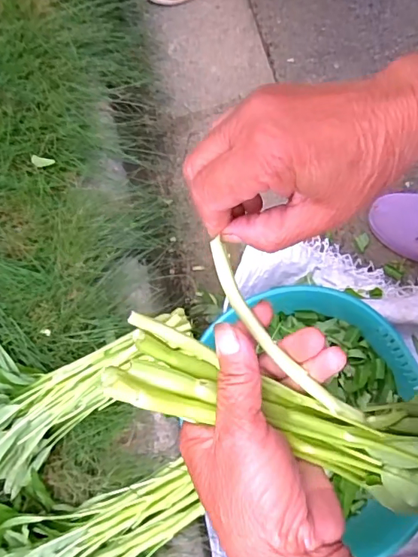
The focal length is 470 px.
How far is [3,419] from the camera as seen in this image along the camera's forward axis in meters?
0.55

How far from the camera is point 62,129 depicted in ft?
2.13

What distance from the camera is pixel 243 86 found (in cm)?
79.8

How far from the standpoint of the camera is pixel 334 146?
20.8 centimetres

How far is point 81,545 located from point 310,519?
38.4 cm

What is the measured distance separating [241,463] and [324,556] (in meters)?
0.06

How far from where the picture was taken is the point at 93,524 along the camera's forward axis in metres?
0.52

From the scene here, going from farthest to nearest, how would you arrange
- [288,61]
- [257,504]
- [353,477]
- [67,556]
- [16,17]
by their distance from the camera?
[288,61]
[16,17]
[67,556]
[353,477]
[257,504]

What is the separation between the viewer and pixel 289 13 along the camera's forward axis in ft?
2.67

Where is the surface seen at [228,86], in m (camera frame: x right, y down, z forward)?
(0.036, -0.337, 0.807)

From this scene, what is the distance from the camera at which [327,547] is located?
0.720 feet

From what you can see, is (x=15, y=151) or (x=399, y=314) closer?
(x=399, y=314)

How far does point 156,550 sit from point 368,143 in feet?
1.60

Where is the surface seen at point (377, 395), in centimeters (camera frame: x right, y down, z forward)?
(21.9, 14.9, 60.0)

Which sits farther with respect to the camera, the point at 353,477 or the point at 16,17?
the point at 16,17

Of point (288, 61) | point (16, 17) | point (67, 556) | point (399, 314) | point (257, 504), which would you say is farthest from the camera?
point (288, 61)

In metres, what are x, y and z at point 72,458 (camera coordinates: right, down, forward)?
(-0.156, 0.207, 0.567)

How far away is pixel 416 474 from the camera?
0.27 metres

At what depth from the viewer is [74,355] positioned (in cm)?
59.1

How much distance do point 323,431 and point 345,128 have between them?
6.21 inches

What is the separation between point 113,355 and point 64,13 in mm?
500

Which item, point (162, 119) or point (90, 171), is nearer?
point (90, 171)

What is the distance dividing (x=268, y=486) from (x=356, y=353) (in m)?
0.44
